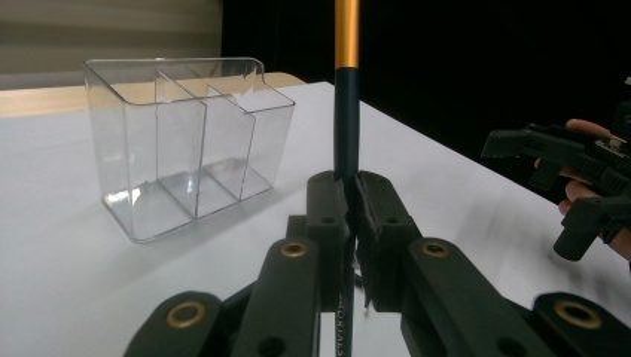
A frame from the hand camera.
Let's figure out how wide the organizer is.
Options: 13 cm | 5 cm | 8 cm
13 cm

